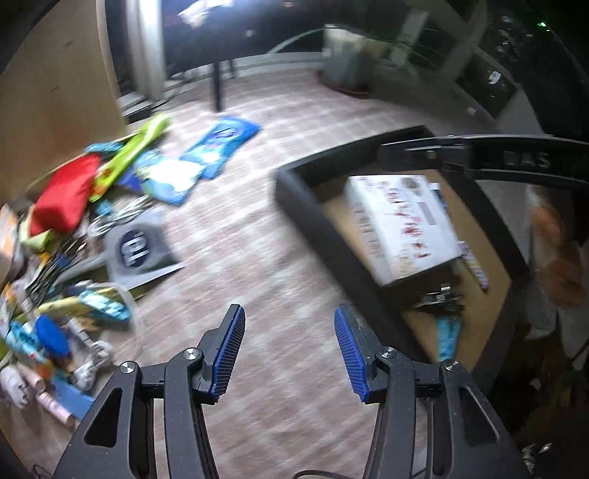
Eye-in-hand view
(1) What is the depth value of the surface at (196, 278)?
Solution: 183 millimetres
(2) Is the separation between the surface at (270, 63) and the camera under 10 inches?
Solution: nope
